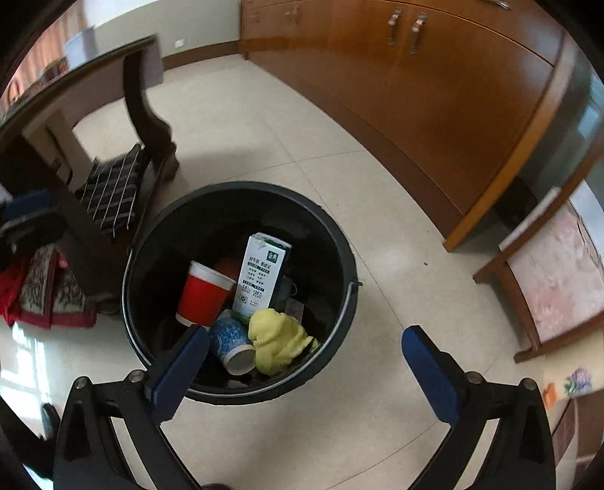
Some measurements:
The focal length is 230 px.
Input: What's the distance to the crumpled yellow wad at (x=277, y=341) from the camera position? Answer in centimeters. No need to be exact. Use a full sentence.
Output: From where the picture was taken, the crumpled yellow wad at (x=277, y=341) is about 28 centimeters away.
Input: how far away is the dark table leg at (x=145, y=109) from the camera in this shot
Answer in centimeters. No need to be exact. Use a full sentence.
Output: The dark table leg at (x=145, y=109) sits 40 centimeters from the camera.
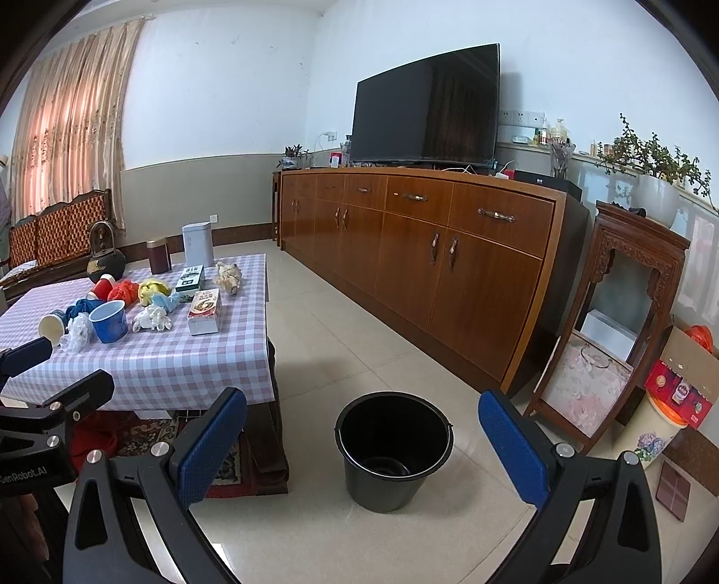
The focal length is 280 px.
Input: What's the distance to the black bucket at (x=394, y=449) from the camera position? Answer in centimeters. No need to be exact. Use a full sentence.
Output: From where the picture was taken, the black bucket at (x=394, y=449) is about 68 centimeters away.
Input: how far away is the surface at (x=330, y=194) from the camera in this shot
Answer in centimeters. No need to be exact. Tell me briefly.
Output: The surface at (x=330, y=194) sits 159 centimeters from the camera.
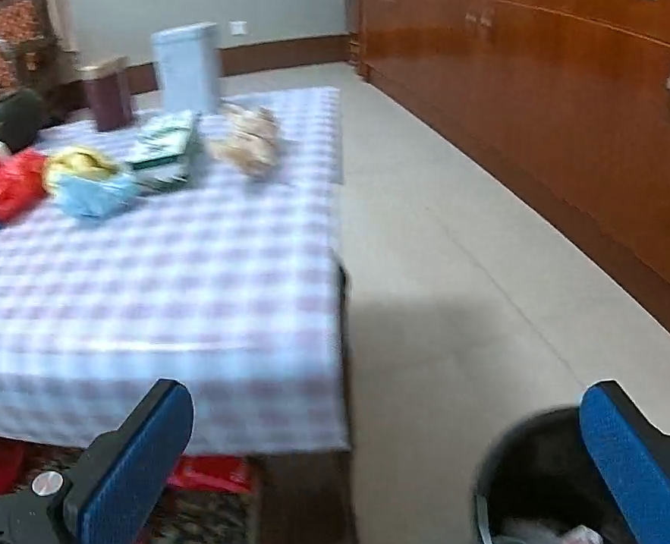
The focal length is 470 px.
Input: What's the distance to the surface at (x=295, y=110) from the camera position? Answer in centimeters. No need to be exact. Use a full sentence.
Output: From where the picture was taken, the surface at (x=295, y=110) is about 58 centimeters away.
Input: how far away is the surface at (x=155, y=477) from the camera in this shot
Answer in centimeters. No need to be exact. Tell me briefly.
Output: The surface at (x=155, y=477) sits 9 centimeters from the camera.
